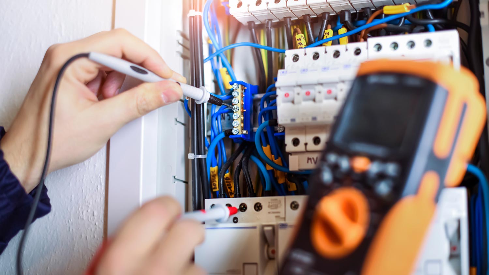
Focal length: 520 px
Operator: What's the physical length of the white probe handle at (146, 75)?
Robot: 10 centimetres.
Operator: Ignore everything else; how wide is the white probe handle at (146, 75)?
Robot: 1 centimetre.
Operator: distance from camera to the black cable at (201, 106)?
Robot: 47 centimetres.
